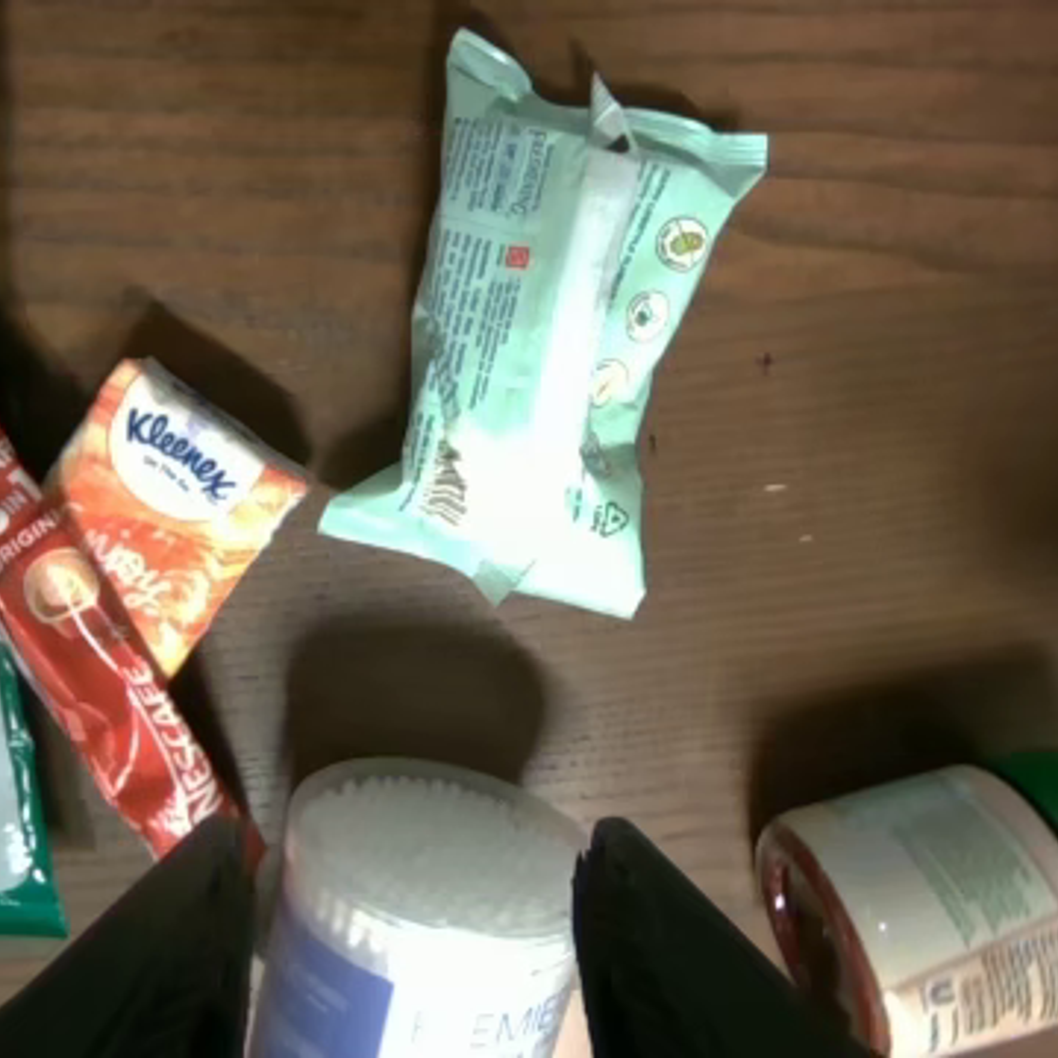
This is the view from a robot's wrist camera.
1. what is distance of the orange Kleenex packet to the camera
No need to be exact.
22 cm
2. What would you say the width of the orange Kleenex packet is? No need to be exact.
5 cm
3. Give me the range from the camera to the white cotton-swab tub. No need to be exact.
20 cm
